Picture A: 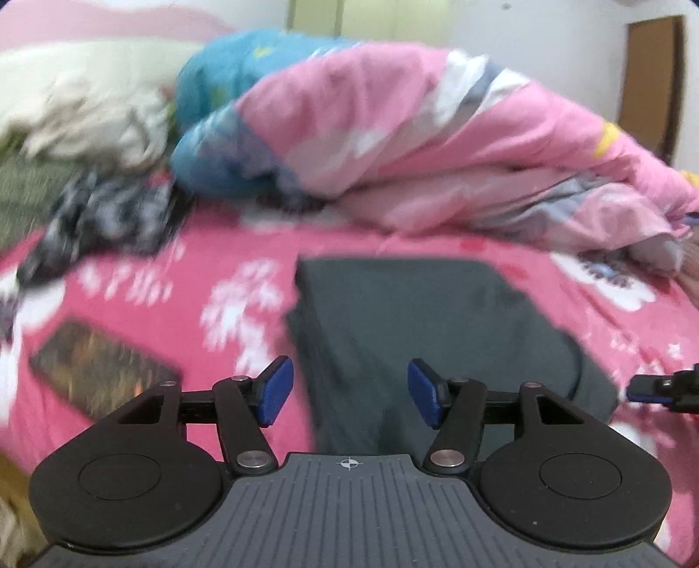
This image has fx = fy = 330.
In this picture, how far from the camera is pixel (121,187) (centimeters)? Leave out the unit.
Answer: 44.2
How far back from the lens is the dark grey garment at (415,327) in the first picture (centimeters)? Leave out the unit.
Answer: 22.8
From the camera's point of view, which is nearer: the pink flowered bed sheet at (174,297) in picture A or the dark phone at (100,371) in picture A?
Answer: dark phone
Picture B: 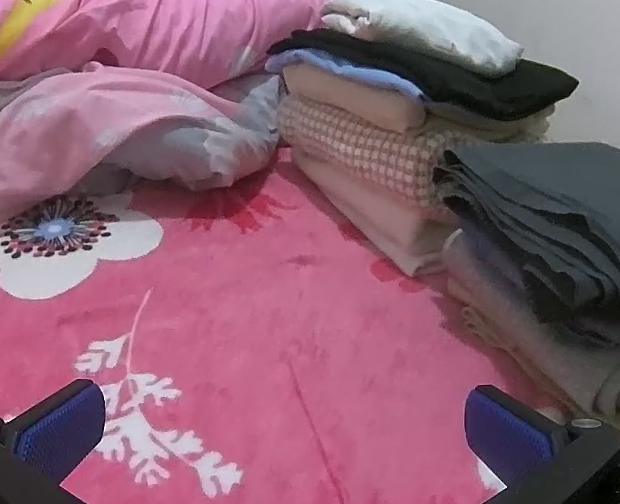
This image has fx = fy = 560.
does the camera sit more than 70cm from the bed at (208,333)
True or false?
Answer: false
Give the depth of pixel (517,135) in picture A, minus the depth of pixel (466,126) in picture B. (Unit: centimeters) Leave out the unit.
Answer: -10.9
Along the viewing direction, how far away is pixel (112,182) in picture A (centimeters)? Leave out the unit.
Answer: 45.3
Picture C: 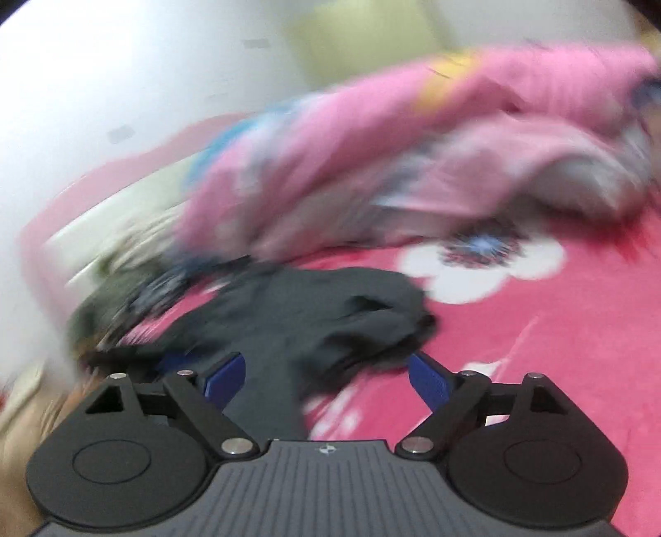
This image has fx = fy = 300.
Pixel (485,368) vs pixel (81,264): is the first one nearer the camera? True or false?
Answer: true
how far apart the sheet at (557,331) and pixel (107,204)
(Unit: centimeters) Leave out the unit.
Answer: 135.7
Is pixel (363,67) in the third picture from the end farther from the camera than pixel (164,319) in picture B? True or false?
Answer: false
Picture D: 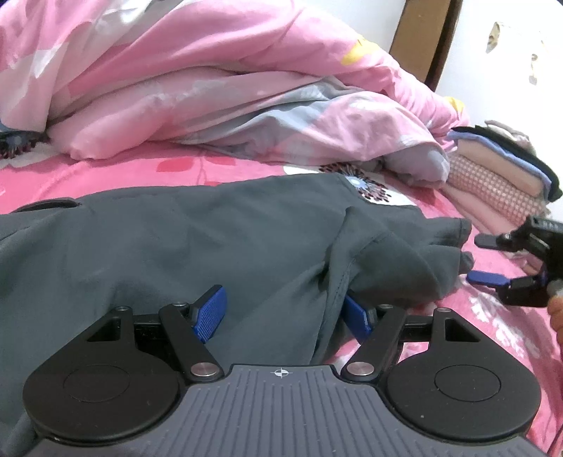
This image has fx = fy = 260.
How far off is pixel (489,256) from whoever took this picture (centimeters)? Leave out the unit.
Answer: 36.0
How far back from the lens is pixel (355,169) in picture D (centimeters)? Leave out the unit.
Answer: 48.3
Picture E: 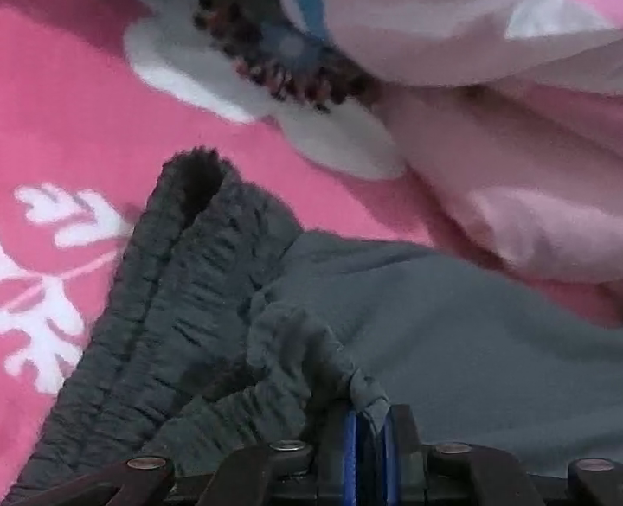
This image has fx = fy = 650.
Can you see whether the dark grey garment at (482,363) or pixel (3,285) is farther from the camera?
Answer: dark grey garment at (482,363)
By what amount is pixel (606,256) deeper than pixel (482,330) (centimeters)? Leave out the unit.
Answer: 5.9
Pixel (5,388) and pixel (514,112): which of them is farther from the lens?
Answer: pixel (514,112)
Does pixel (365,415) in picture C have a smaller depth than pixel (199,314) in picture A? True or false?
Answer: true
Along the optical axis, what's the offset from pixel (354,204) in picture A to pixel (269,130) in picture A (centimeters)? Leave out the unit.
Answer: -13.8
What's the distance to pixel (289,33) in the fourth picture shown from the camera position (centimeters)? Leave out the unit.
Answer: 29.5
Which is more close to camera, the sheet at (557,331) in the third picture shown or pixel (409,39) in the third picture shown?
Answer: sheet at (557,331) in the third picture shown
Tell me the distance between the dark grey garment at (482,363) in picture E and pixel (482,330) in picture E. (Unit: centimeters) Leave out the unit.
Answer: 1.9
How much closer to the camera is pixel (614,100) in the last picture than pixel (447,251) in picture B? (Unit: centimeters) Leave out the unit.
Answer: 21.0
